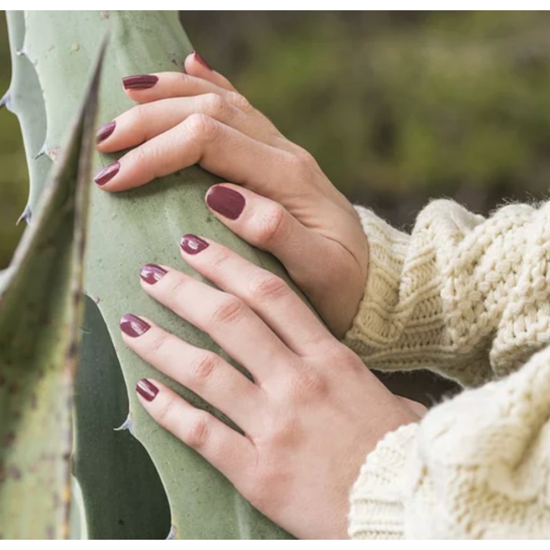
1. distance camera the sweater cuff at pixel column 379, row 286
Roughly 70.5 cm from the viewpoint.
